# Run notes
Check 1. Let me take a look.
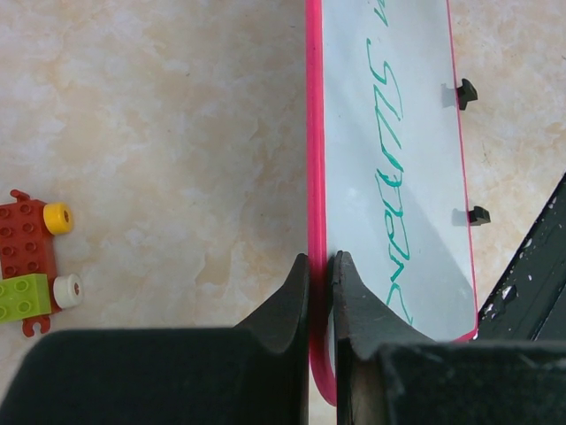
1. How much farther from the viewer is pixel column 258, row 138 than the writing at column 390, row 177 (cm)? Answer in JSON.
{"result_cm": 19.4}
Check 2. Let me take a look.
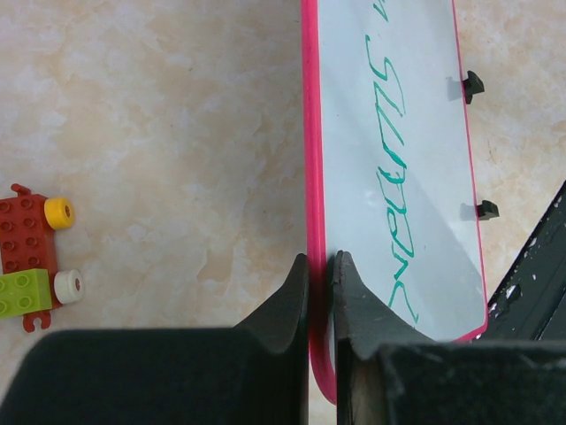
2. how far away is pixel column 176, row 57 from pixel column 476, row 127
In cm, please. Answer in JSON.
{"result_cm": 34.0}
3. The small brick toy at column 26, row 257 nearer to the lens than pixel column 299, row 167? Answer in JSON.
{"result": true}
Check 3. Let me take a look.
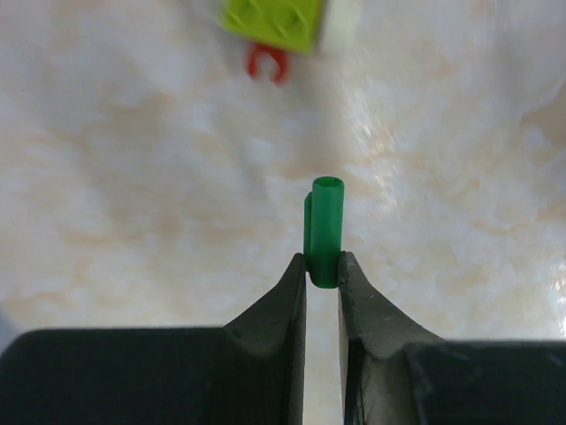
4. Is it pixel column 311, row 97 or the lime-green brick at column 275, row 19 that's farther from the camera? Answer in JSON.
{"result": "pixel column 311, row 97"}
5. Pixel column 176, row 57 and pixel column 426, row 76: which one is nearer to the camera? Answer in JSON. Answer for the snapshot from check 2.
{"result": "pixel column 426, row 76"}
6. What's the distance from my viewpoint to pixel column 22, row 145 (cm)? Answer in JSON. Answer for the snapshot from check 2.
{"result_cm": 37.1}
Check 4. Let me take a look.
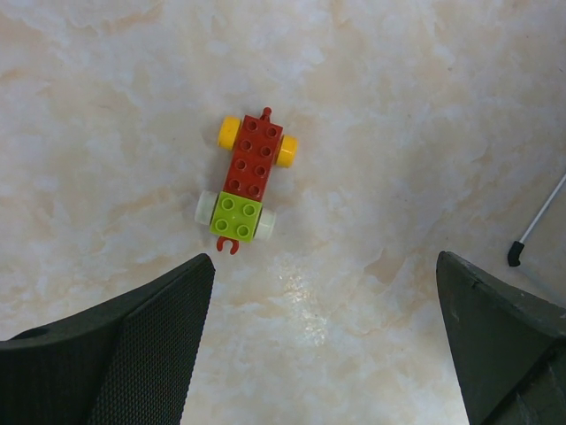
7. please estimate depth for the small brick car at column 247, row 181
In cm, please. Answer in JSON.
{"result_cm": 30.6}
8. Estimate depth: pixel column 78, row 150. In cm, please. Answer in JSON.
{"result_cm": 31.9}
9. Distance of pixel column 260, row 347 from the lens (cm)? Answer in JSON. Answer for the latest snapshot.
{"result_cm": 33.9}
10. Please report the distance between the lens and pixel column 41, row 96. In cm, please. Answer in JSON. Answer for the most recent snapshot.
{"result_cm": 31.5}
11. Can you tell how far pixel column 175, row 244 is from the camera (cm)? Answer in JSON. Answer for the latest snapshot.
{"result_cm": 32.9}
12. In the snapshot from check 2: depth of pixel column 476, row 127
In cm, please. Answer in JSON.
{"result_cm": 42.6}
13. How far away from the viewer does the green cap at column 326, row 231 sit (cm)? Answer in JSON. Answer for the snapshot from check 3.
{"result_cm": 13.6}
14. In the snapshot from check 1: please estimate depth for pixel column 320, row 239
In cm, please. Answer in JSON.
{"result_cm": 13.7}
